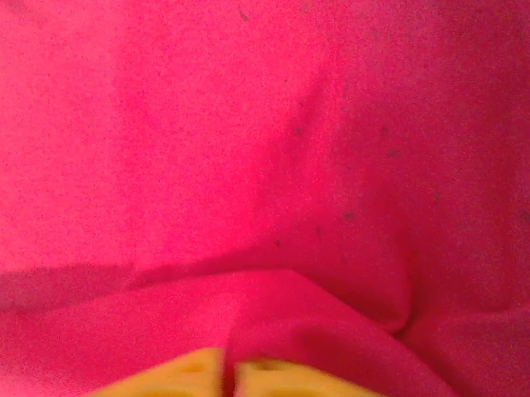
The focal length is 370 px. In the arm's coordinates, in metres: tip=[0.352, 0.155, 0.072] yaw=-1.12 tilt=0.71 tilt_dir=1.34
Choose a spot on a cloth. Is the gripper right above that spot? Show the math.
Cloth: pixel (161, 180)
Spot straight below the gripper: (309, 316)
Gap right in the picture: about -0.072 m
Gap up in the picture: about 0.054 m
Picture right, in the arm's axes = (cos(yaw), sin(yaw)) = (cos(-1.12), sin(-1.12)) = (0.436, -0.900)
Picture up, in the arm's axes = (-sin(yaw), cos(yaw)) = (0.900, 0.436)
Move = gap right * picture right + gap up * picture up = -0.072 * (0.436, -0.900) + 0.054 * (0.900, 0.436) = (0.017, 0.088) m
Goal = tip + move = (0.352, 0.155) + (0.017, 0.088) = (0.369, 0.243) m
Length of the move = sqrt(0.017^2 + 0.088^2) = 0.090 m
Lined up (within 0.02 m)? 0.090 >= 0.02, so no
